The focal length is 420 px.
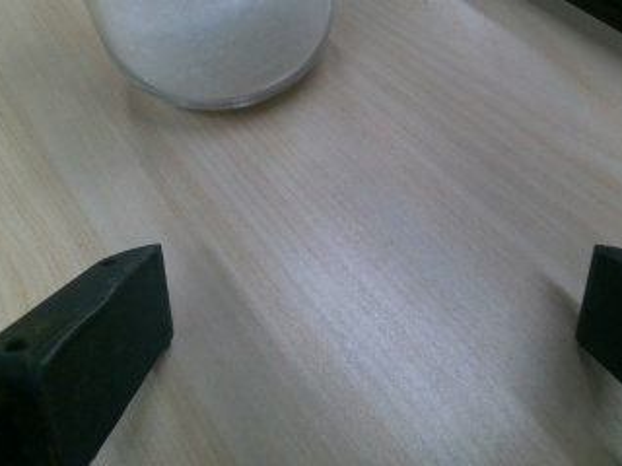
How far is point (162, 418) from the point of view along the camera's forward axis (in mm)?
117

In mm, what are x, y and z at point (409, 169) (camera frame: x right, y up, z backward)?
(37, 24, -155)

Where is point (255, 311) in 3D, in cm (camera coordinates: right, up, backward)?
(-1.7, -2.5, -13.4)

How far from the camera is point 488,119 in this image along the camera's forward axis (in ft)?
0.536

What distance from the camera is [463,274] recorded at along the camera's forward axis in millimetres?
136

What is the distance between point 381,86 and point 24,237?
0.145 m

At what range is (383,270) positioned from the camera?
13.8 cm

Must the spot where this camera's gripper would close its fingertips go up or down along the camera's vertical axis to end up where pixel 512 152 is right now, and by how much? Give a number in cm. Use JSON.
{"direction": "up", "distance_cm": 3.7}

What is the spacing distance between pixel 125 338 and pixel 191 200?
0.080 metres

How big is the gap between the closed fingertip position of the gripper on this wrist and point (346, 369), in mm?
37

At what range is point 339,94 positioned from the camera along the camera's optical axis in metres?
0.174

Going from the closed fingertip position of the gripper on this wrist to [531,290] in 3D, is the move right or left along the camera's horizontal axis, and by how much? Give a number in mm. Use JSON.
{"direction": "right", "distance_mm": 56}

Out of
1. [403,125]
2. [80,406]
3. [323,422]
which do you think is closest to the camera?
[80,406]

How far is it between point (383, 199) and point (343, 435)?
0.078 meters

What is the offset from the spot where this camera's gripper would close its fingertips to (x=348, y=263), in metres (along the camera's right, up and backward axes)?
(-0.003, -0.004, -0.028)

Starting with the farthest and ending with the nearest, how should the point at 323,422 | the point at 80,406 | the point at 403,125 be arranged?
the point at 403,125, the point at 323,422, the point at 80,406

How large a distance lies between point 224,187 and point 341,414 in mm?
87

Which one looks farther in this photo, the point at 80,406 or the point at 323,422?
the point at 323,422

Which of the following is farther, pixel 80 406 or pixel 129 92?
pixel 129 92

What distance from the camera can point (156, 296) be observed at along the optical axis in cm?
9.3

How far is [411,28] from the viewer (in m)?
0.187

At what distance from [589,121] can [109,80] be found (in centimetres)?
19.9

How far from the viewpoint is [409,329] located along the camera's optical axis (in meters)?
0.129

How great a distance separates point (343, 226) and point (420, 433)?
6.9 centimetres

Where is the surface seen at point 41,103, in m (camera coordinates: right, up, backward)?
(-0.110, 0.053, -0.179)

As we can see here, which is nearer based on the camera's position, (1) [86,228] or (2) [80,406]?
(2) [80,406]

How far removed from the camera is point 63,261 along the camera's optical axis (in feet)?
0.479
